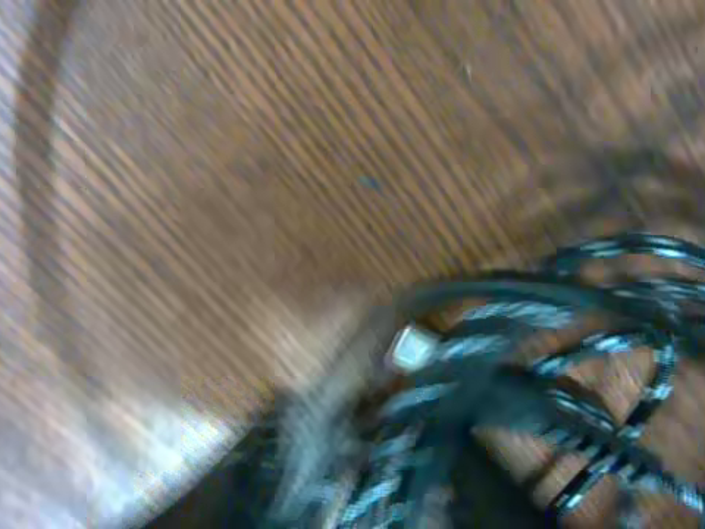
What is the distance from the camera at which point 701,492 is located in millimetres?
120

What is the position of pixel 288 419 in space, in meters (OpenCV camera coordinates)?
(-0.013, 0.032, 0.099)

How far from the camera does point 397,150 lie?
8.9 cm

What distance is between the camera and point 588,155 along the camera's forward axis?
0.10 metres

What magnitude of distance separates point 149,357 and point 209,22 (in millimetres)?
61

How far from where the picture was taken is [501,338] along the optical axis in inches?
3.80

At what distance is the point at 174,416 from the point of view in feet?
0.31

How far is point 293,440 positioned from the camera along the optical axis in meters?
0.10

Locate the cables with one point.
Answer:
(633, 279)

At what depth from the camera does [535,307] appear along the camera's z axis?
0.310 feet

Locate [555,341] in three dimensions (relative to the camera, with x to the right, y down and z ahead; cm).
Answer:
(4.3, 1.6, 10.0)

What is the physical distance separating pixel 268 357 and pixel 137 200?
0.04 meters

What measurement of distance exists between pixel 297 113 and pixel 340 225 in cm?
2.2

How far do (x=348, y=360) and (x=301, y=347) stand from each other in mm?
10

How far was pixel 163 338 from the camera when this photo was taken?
9.1cm
